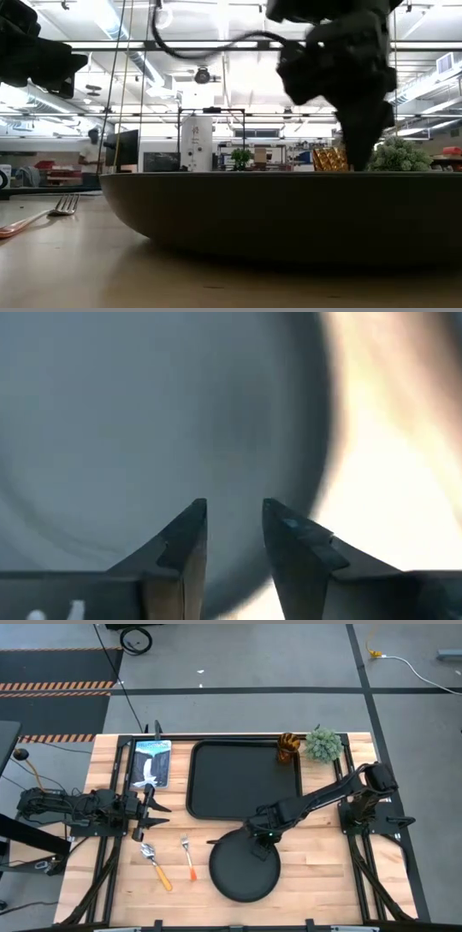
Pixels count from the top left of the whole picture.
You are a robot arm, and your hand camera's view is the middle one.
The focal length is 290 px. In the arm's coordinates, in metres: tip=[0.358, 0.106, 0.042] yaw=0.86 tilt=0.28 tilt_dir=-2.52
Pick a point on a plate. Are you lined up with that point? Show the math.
Plate: at (104, 412)
Going straight down, the gripper lands at: (256, 468)
Offset right in the image ~ -0.085 m
Offset up in the image ~ 0.027 m
Image right, in the arm's axes = (cos(yaw), sin(yaw)) = (cos(0.86), sin(0.86)) = (0.652, 0.758)
Image up, in the arm's axes = (-sin(yaw), cos(yaw)) = (-0.758, 0.652)
Move = offset right * image right + offset up * image up = -0.085 * (0.652, 0.758) + 0.027 * (-0.758, 0.652) = (-0.076, -0.047) m
Target = tip + move = (0.358, 0.106) + (-0.076, -0.047) = (0.282, 0.059) m
Distance to move = sqrt((-0.076)**2 + (-0.047)**2) = 0.089 m
Lined up (within 0.02 m)? 0.089 >= 0.02, so no
